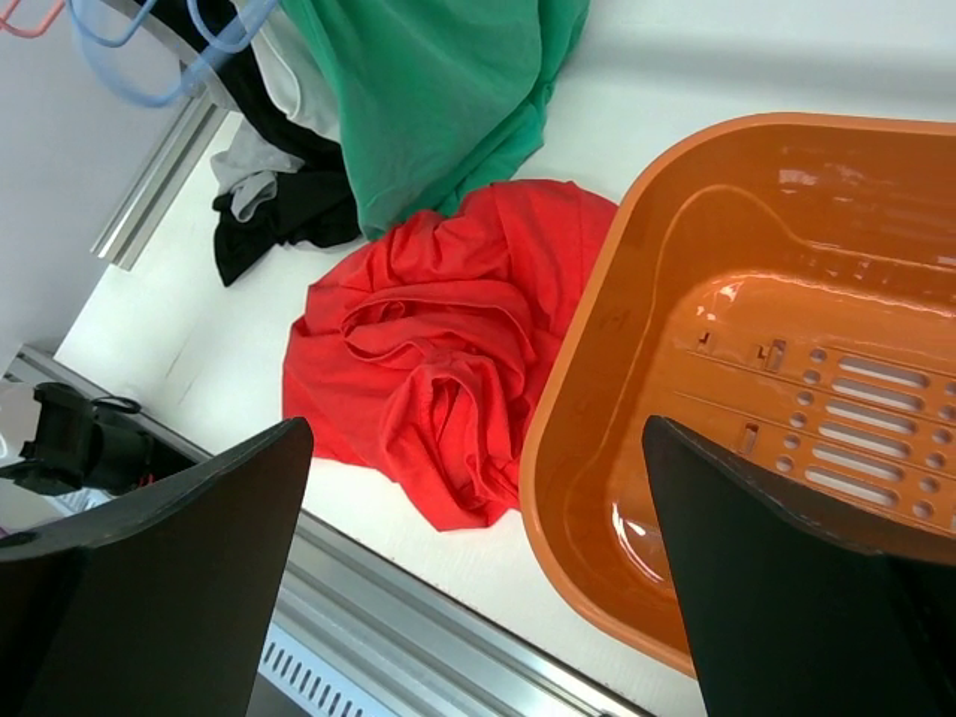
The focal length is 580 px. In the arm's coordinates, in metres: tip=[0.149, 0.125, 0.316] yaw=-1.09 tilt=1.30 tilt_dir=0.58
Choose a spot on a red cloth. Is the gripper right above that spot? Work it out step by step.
Red cloth: at (423, 347)
Spot straight below the gripper: (623, 542)
Gap right in the picture: about -0.124 m
Gap up in the picture: about 0.138 m
Picture right, in the arm's axes = (cos(yaw), sin(yaw)) = (cos(-1.09), sin(-1.09)) = (0.462, -0.887)
Picture up, in the arm's axes = (-sin(yaw), cos(yaw)) = (0.887, 0.462)
Move = gap right * picture right + gap up * picture up = -0.124 * (0.462, -0.887) + 0.138 * (0.887, 0.462) = (0.065, 0.174) m
Goal = tip + move = (0.149, 0.125) + (0.065, 0.174) = (0.214, 0.299) m
Distance to move = sqrt(0.065^2 + 0.174^2) = 0.186 m
Lined up (within 0.02 m)? 0.186 >= 0.02, so no
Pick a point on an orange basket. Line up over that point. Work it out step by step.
Orange basket: at (768, 306)
Spot straight below the gripper: (623, 542)
Gap right in the picture: about 0.117 m
Gap up in the picture: about 0.155 m
Picture right, in the arm's axes = (cos(yaw), sin(yaw)) = (cos(-1.09), sin(-1.09)) = (0.462, -0.887)
Picture up, in the arm's axes = (-sin(yaw), cos(yaw)) = (0.887, 0.462)
Move = gap right * picture right + gap up * picture up = 0.117 * (0.462, -0.887) + 0.155 * (0.887, 0.462) = (0.192, -0.032) m
Goal = tip + move = (0.149, 0.125) + (0.192, -0.032) = (0.341, 0.093) m
Distance to move = sqrt(0.192^2 + (-0.032)^2) = 0.195 m
Lined up before moving (within 0.02 m)? 0.195 >= 0.02, so no
